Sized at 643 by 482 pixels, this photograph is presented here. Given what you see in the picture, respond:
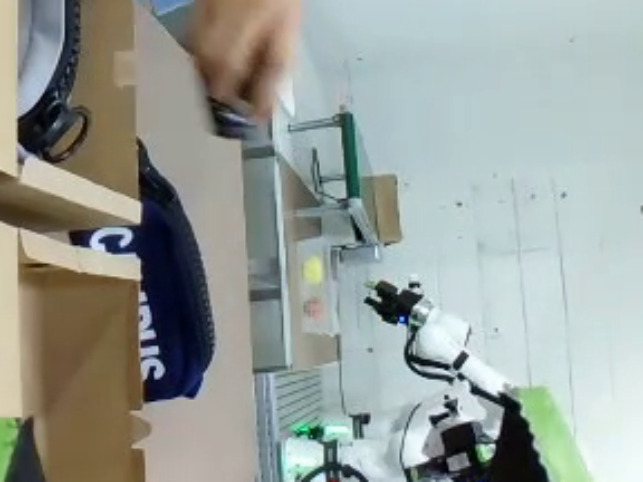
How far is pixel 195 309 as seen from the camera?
745mm

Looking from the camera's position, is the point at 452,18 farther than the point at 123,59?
Yes

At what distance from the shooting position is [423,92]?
3.719 metres

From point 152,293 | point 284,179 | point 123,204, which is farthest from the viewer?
point 284,179

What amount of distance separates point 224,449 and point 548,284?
2714mm

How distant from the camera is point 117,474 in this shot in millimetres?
557

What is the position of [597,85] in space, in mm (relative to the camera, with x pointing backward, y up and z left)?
(-3626, 715, -1308)

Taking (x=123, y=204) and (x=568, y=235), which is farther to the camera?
(x=568, y=235)

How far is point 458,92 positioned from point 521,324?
1098mm

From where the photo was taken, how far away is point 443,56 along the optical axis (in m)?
3.733

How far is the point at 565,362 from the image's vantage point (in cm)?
345.4

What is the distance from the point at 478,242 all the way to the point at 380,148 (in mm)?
621

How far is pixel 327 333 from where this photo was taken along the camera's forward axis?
228.5 centimetres

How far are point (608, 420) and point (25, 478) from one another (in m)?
3.593

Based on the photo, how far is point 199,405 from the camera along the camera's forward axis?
3.179 feet

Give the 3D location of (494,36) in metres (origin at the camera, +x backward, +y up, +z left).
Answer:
(-3.543, 0.915, -0.796)

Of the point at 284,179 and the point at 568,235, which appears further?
the point at 568,235

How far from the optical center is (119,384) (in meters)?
0.567

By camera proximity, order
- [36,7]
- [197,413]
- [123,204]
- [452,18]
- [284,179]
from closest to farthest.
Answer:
[36,7]
[123,204]
[197,413]
[284,179]
[452,18]

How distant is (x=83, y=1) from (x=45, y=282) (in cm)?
22.4

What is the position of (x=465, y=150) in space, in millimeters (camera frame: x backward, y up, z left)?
(-3655, 408, -662)

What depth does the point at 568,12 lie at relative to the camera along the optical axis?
11.011 feet

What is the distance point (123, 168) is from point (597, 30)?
3.349 meters
